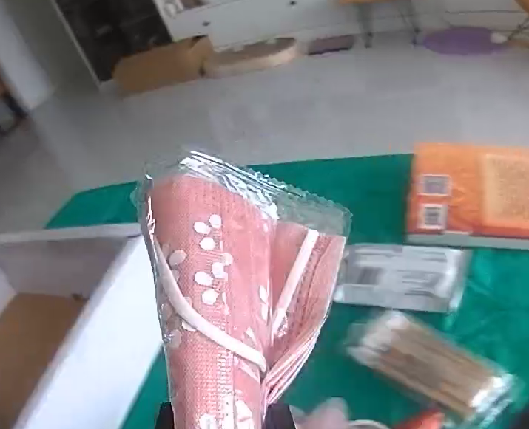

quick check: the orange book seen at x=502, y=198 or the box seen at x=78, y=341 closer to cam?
the box
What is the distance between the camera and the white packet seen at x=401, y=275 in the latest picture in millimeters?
386 millimeters
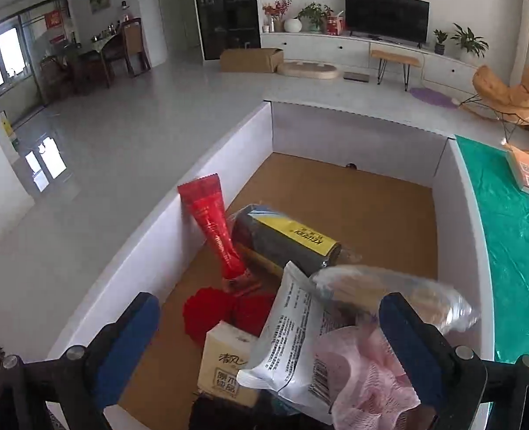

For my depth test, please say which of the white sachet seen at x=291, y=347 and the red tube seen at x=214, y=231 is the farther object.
the red tube
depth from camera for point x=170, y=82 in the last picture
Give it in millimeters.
2690 millimeters
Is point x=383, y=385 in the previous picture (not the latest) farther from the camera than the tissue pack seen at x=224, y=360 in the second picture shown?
yes
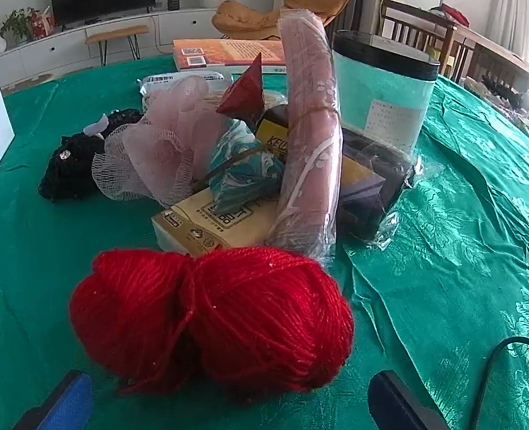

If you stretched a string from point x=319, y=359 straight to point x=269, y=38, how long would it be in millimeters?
2012 millimeters
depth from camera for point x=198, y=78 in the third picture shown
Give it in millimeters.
206 millimeters
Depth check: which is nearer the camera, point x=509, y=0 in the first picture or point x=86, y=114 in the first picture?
point x=509, y=0 in the first picture
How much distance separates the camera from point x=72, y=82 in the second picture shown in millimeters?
3095 millimeters
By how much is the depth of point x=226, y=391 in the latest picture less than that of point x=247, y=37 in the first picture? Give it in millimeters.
2711 millimeters
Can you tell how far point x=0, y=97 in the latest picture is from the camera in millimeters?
270 millimeters
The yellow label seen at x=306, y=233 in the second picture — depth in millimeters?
263 millimeters
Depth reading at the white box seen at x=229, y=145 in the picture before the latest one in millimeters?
336 millimeters
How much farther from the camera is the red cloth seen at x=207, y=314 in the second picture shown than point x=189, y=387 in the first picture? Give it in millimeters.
141 millimeters
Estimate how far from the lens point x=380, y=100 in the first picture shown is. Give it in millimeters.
1929 millimeters
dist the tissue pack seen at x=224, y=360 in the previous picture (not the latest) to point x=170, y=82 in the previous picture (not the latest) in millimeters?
3152 millimeters
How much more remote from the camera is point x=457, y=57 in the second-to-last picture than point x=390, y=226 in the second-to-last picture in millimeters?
1543 millimeters
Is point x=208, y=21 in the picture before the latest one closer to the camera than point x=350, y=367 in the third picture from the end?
no
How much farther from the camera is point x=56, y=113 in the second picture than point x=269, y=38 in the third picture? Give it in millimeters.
1040 millimeters
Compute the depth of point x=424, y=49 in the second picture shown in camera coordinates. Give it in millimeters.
1996 millimeters
